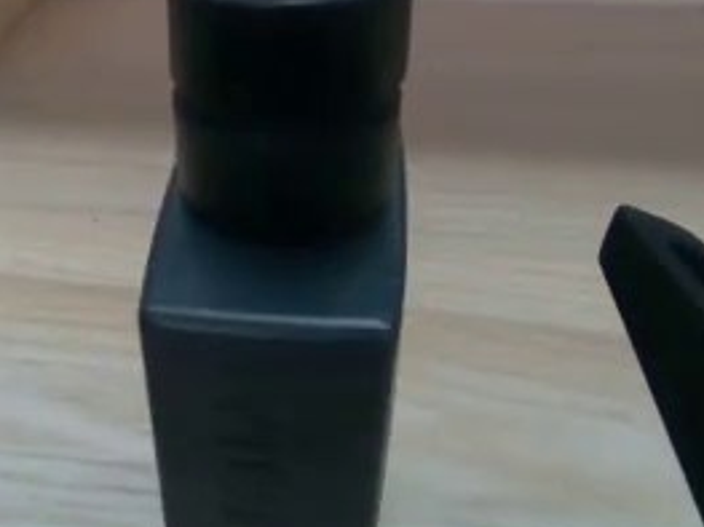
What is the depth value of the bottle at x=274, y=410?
The camera is 11.6 centimetres from the bottle at x=274, y=410.
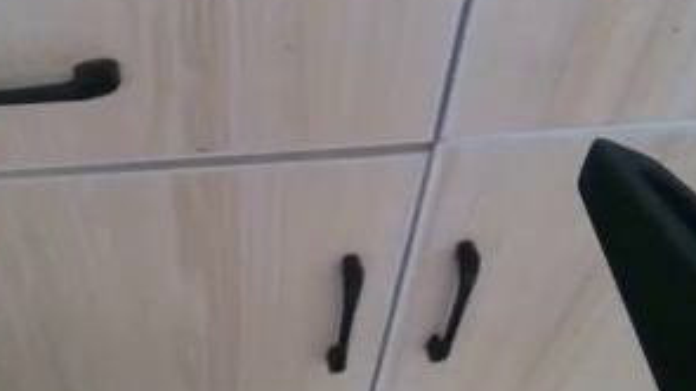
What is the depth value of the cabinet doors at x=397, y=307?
The camera is 60.1 centimetres from the cabinet doors at x=397, y=307.
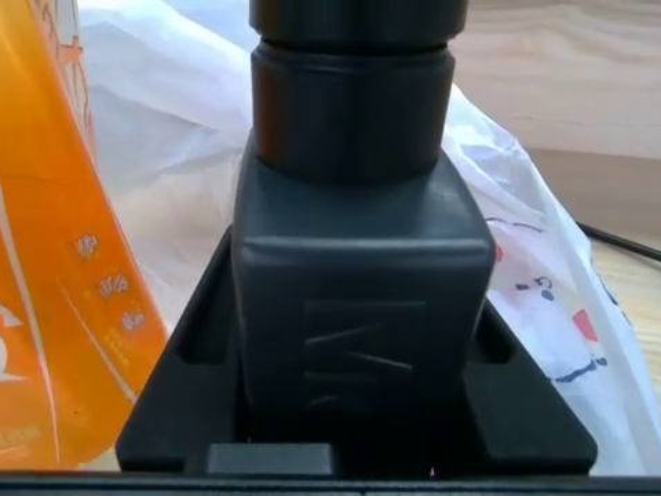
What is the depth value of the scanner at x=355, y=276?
The camera is 5.7 centimetres from the scanner at x=355, y=276.
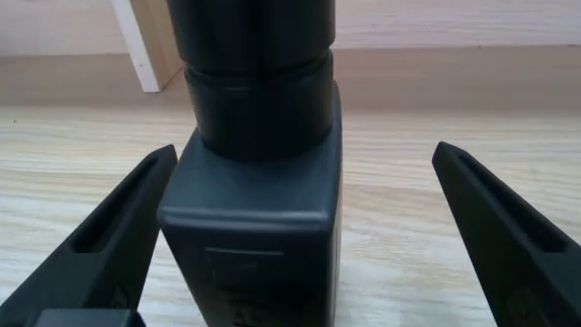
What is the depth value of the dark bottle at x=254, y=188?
The camera is 6.4 centimetres from the dark bottle at x=254, y=188.
